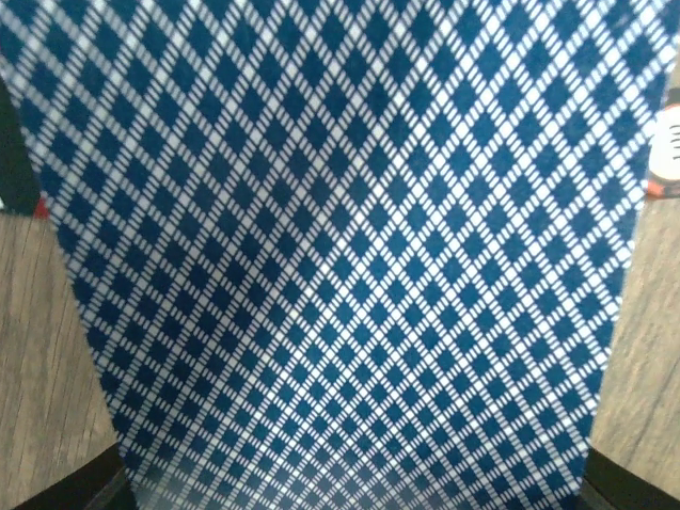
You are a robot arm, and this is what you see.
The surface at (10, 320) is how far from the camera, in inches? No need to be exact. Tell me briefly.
Looks like 7 in.

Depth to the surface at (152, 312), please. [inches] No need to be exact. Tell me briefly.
Somewhere near 3 in.

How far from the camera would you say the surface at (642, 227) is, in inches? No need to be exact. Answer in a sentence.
The camera is 7 in from the surface at (642, 227).

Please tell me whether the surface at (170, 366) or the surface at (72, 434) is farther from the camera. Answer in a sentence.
The more distant is the surface at (72, 434).

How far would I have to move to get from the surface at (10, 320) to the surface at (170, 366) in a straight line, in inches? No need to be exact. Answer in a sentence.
The distance is about 6 in.

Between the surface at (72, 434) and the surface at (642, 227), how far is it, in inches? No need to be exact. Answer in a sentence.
I get 10 in.

